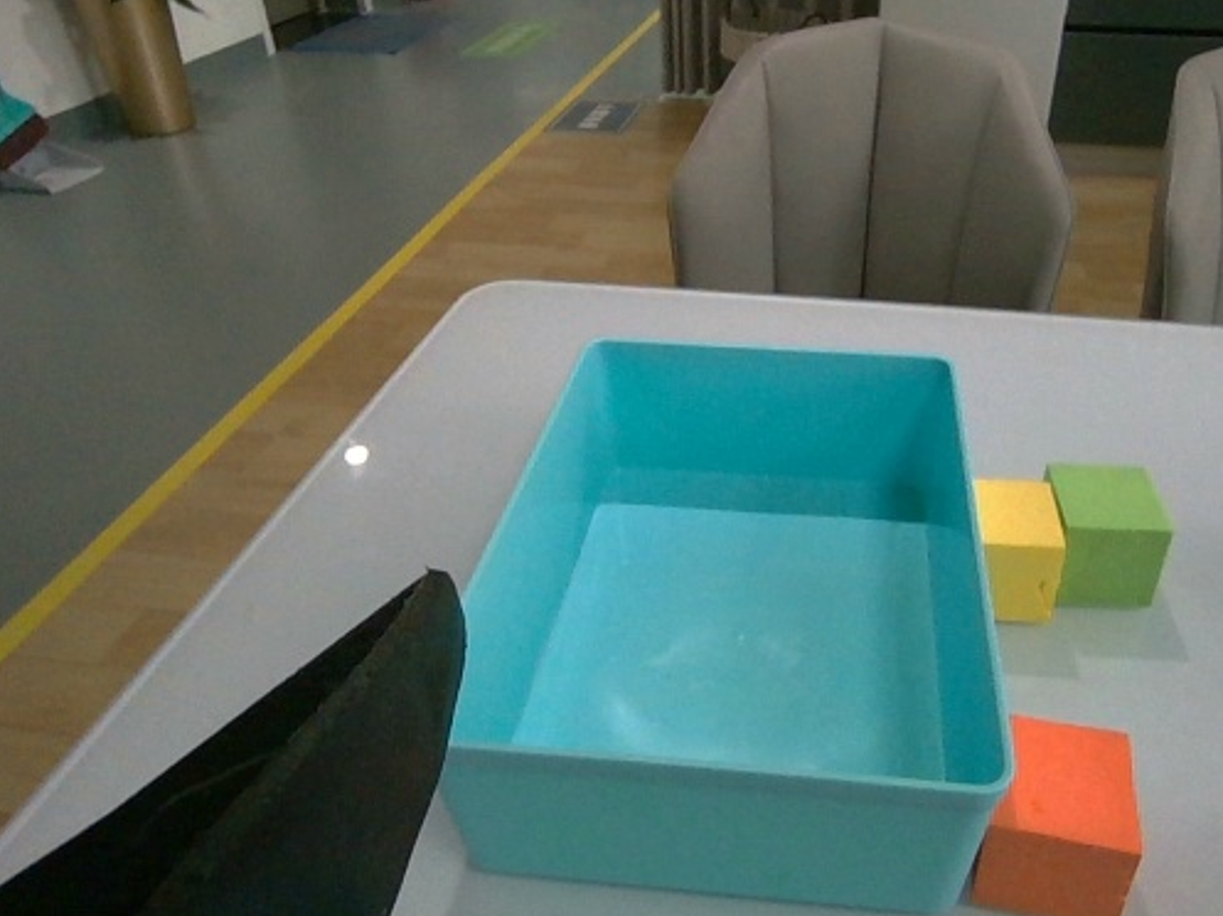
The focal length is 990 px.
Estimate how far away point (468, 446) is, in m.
0.724
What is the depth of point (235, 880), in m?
0.064
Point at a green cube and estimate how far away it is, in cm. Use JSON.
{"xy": [1108, 530], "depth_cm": 54.4}
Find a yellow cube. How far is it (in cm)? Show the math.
Position in the image: (1022, 547)
Edge pixels: (1015, 481), (1035, 622)
Apparent size = sqrt((1035 - 1015)^2 + (622 - 481)^2) = 142 px
Actual size ≈ 8.2 cm
Distance = focal length * actual size / apparent size = 990 * 8.2 / 142 = 57.2 cm
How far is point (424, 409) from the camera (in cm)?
76.8
